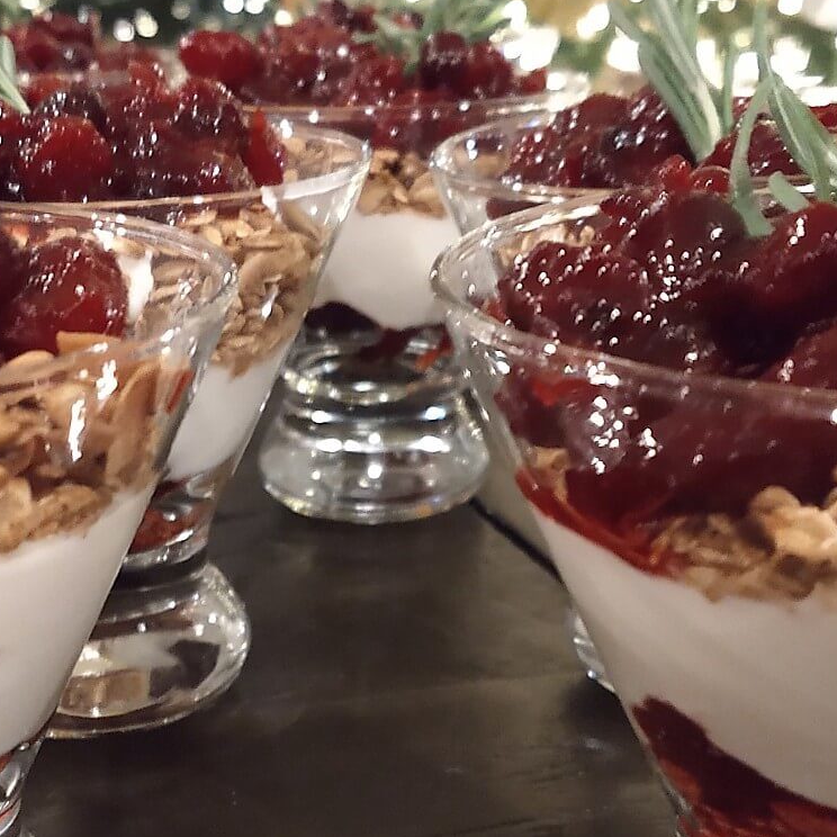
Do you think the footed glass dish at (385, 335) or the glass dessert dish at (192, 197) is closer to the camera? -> Going with the glass dessert dish.
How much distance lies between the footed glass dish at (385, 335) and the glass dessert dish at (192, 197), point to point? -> Looks like 11.0 cm.
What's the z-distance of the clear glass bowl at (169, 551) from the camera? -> Somewhere near 28.5 cm.
